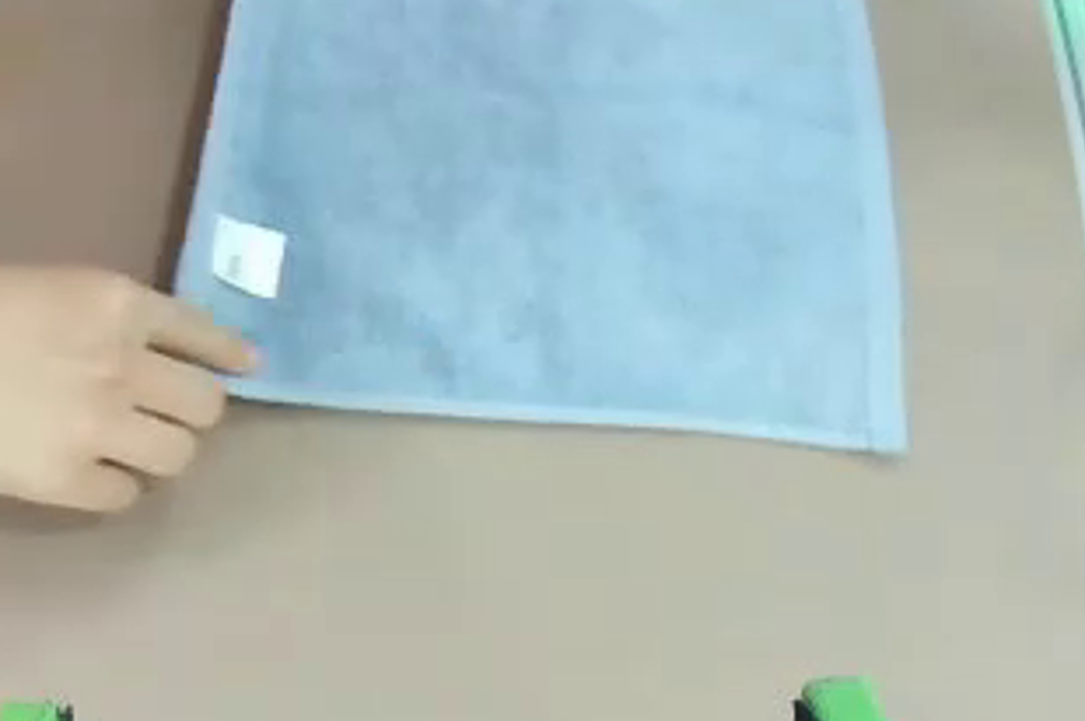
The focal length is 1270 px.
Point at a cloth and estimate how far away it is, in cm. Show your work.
Position in the image: (551, 141)
Edges: (211, 116), (887, 177)
Size in the image = √((887 - 211)² + (177 - 116)²) = 679 px
Physical size ≈ 33.8 cm
Depth = focal length × physical size / size in the image = 1270 × 33.8 / 679 = 63.2 cm
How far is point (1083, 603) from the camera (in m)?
0.527
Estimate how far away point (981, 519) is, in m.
0.542
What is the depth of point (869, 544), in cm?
53.5
